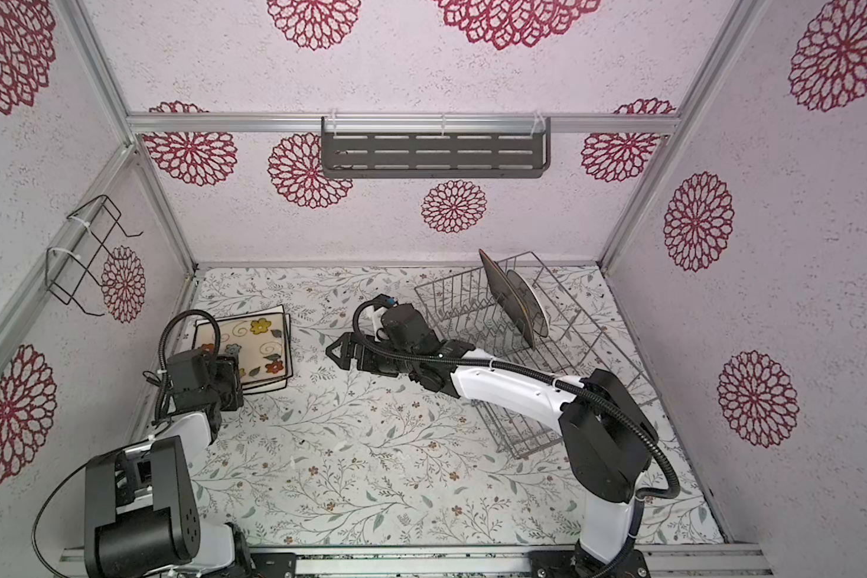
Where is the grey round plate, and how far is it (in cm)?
(531, 301), 93.5 cm
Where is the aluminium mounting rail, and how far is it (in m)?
(569, 574), 0.755 m
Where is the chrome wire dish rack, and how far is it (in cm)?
(512, 308), 106.2 cm
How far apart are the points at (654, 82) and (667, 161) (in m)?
0.18
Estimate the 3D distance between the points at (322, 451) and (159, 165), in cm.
75.7
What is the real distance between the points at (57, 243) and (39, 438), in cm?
32.7
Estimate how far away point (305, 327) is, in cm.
110.4
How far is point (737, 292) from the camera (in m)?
0.84
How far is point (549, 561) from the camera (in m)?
0.77
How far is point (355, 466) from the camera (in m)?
0.88
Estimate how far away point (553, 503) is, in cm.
84.1
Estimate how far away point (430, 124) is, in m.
0.94
